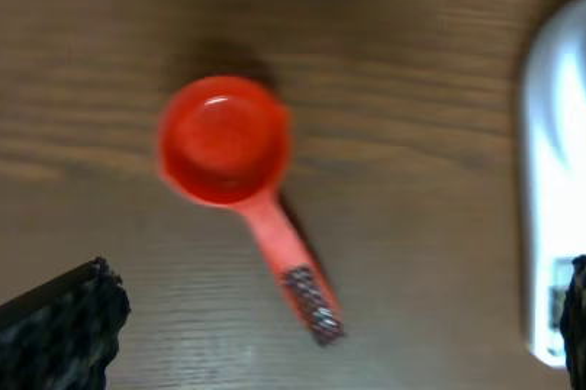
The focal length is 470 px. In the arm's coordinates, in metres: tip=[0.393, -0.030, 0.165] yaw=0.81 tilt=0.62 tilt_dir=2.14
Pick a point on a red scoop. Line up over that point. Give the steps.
Red scoop: pixel (235, 158)
Spot straight below the gripper: (296, 235)
Gap right in the image ≈ -0.034 m
Gap up in the image ≈ 0.040 m
Image right, in the arm's axes = (cos(yaw), sin(yaw)) = (cos(0.81), sin(0.81)) = (0.689, 0.724)
Image up, in the arm's axes = (-sin(yaw), cos(yaw)) = (-0.724, 0.689)
Move = gap right * image right + gap up * image up = -0.034 * (0.689, 0.724) + 0.040 * (-0.724, 0.689) = (-0.052, 0.003) m
Goal = tip + move = (0.393, -0.030) + (-0.052, 0.003) = (0.341, -0.027) m
Distance to move = sqrt((-0.052)^2 + 0.003^2) = 0.052 m
Lined up before the move (within 0.02 m)? 0.052 >= 0.02, so no
